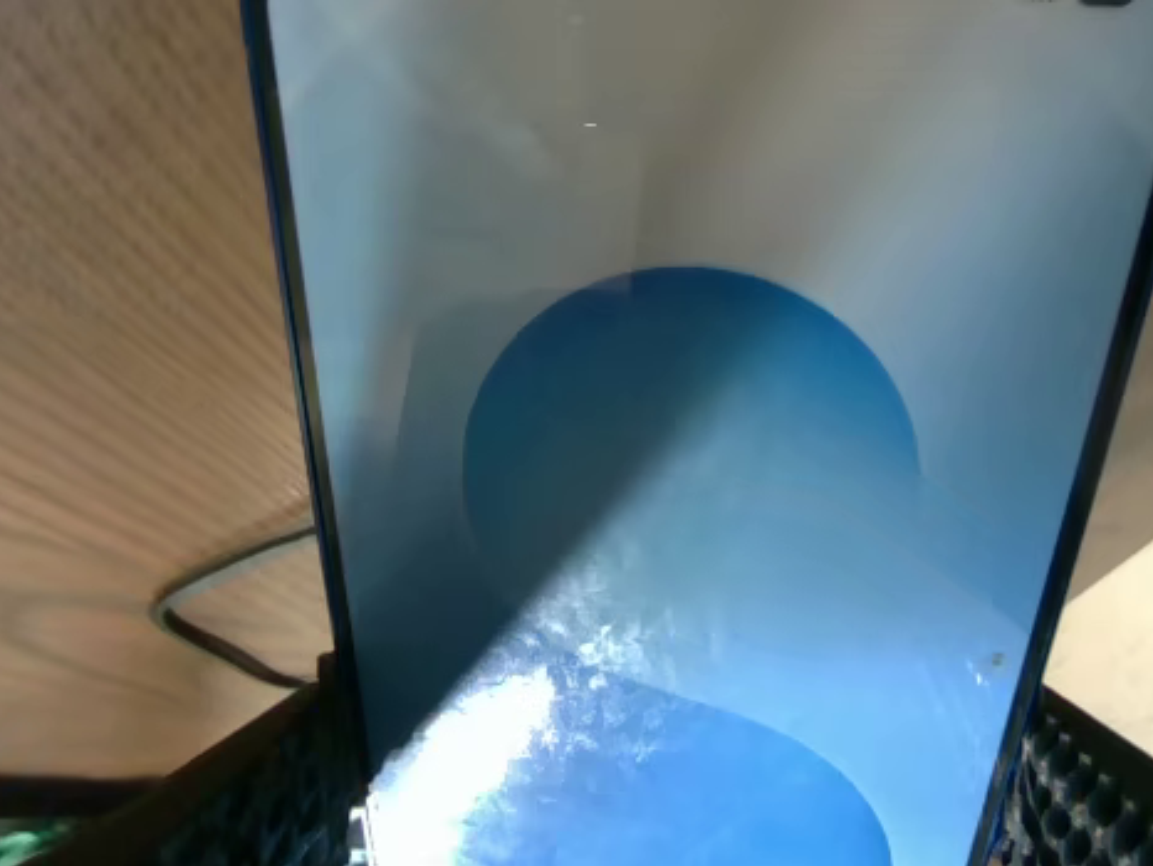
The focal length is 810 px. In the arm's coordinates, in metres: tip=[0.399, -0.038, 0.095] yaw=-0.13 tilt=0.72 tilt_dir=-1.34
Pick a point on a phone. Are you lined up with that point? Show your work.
Phone: at (716, 248)
Going straight down, the gripper lands at: (672, 730)
Error right in the picture ≈ 0.013 m
Error up in the picture ≈ 0.047 m
Picture right, in the arm's axes = (cos(yaw), sin(yaw)) = (cos(-0.13), sin(-0.13)) = (0.992, -0.130)
Picture up, in the arm's axes = (-sin(yaw), cos(yaw)) = (0.130, 0.992)
Move = error right · picture right + error up · picture up = 0.013 · (0.992, -0.130) + 0.047 · (0.130, 0.992) = (0.019, 0.045) m
New position = tip + move = (0.399, -0.038) + (0.019, 0.045) = (0.418, 0.007) m
Length of the move = √(0.019² + 0.045²) = 0.049 m
Lined up (within 0.02 m)? 0.049 ≥ 0.02, so no
